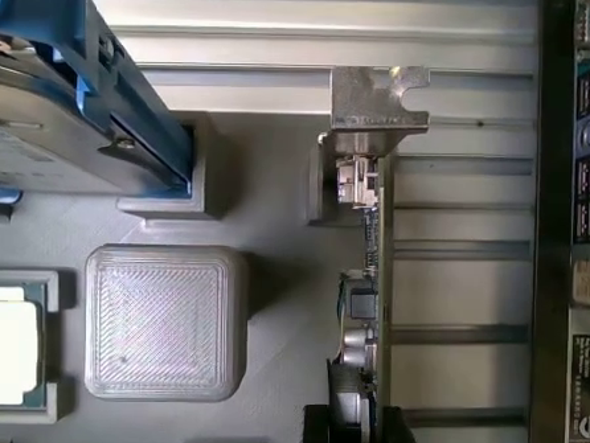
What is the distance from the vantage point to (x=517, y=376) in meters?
0.232

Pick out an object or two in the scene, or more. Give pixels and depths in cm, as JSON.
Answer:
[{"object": "gpu", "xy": [376, 286], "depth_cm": 14.4}]

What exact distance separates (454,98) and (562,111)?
0.047 meters

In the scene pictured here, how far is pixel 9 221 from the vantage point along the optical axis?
0.230 meters

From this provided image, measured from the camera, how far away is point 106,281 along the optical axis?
92 mm

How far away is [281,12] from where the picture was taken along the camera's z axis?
247mm

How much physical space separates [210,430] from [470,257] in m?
0.140

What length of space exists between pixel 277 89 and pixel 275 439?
158 millimetres

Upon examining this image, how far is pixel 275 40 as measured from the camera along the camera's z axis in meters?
0.246

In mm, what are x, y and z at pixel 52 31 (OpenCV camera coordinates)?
(-38, -29, 84)

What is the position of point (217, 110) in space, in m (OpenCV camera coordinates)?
(-0.035, -0.050, 0.243)

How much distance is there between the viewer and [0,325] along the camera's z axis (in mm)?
212

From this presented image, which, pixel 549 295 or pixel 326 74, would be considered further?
pixel 326 74

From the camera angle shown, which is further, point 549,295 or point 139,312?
point 549,295

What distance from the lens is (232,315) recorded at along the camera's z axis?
0.092 metres

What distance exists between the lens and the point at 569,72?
223mm

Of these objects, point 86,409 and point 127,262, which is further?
point 86,409
